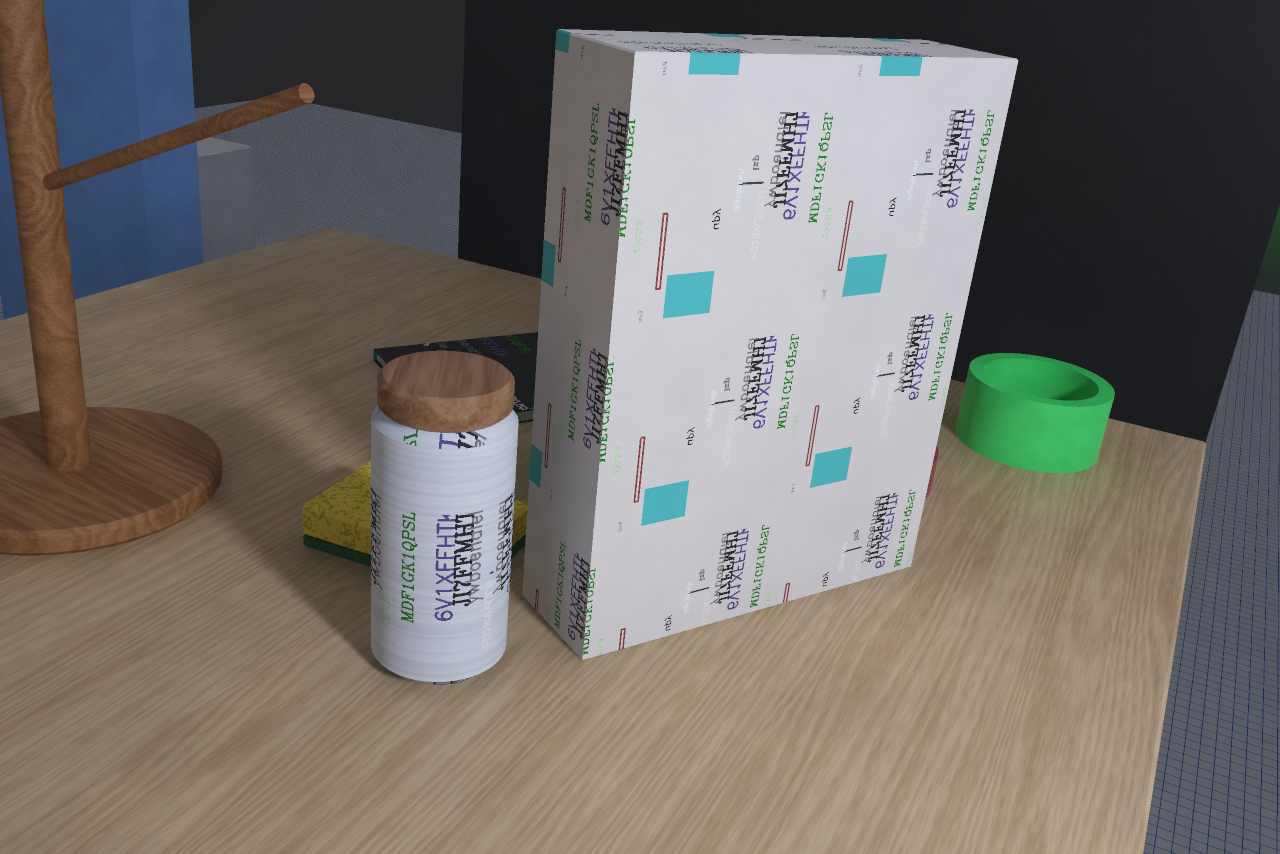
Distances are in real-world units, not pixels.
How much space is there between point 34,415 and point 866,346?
481 mm

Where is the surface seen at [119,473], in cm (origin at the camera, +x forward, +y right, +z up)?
(64.5, -28.1, -2.5)

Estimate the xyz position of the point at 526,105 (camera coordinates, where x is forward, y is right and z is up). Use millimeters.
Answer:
(1299, -123, 349)

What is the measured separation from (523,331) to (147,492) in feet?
1.234

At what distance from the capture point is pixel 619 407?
0.504 meters

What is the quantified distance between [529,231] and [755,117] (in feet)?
2.919

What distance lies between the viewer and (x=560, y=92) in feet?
1.613

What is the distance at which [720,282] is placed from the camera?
506mm

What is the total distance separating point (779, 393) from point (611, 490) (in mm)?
93

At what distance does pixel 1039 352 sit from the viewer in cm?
113.8

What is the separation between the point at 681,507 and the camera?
1.793 feet

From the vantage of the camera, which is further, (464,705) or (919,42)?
(919,42)

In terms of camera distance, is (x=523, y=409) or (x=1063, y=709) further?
(x=523, y=409)

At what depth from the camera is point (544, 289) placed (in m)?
0.529

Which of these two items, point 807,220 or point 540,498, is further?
point 540,498

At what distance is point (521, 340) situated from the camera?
903 mm

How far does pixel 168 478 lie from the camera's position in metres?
0.645
